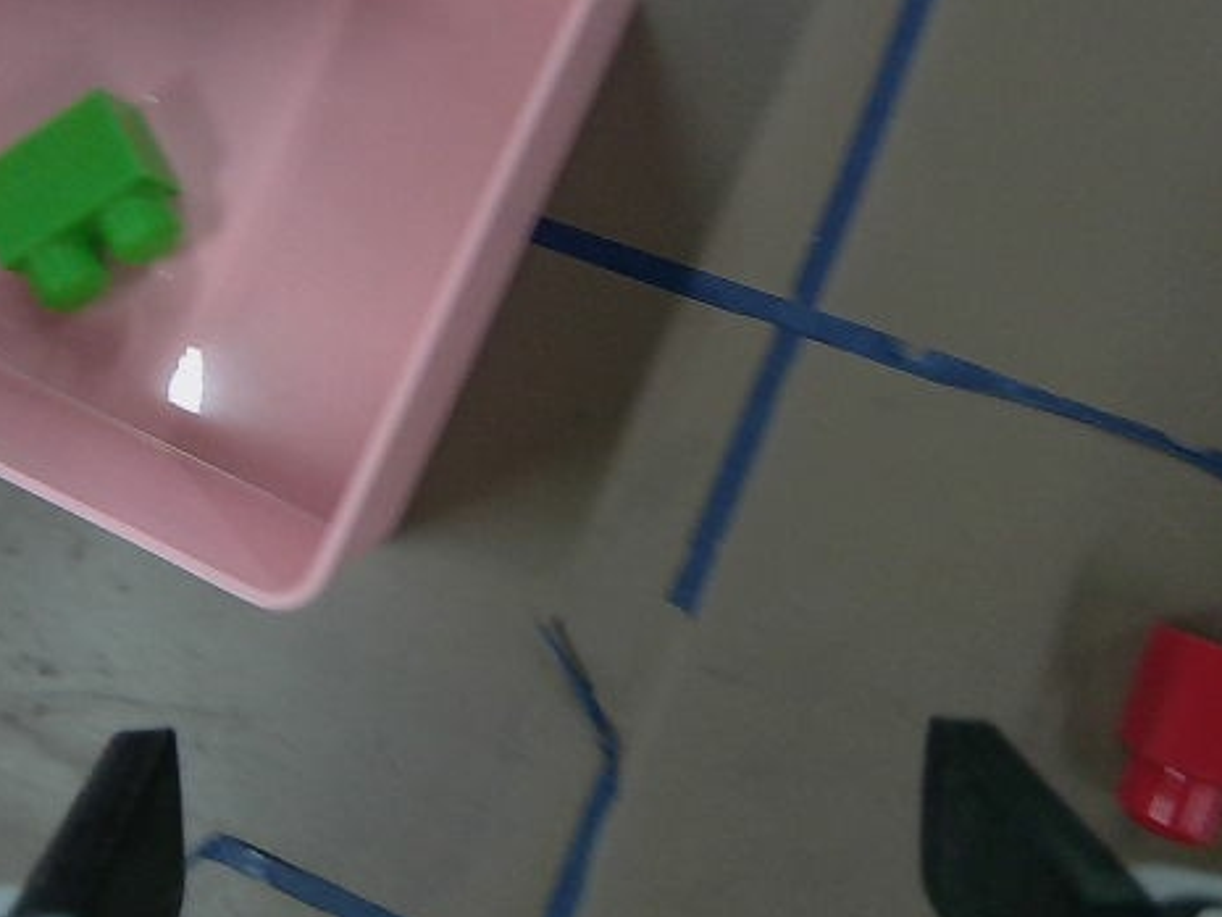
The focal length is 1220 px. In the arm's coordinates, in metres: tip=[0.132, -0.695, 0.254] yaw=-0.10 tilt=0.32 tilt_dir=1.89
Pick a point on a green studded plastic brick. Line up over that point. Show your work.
Green studded plastic brick: pixel (85, 193)
Where the gripper would land: (597, 616)
Error right in the picture: about -0.168 m
Error up in the picture: about 0.146 m
Picture right, in the arm's axes = (cos(yaw), sin(yaw)) = (cos(-0.10), sin(-0.10)) = (0.995, -0.100)
Picture up, in the arm's axes = (-sin(yaw), cos(yaw)) = (0.100, 0.995)
Move = error right * picture right + error up * picture up = -0.168 * (0.995, -0.100) + 0.146 * (0.100, 0.995) = (-0.153, 0.162) m
New position = tip + move = (0.132, -0.695) + (-0.153, 0.162) = (-0.021, -0.533) m
Distance to move = sqrt((-0.153)^2 + 0.162^2) = 0.223 m
Lined up before the move (within 0.02 m)? 0.223 >= 0.02, so no
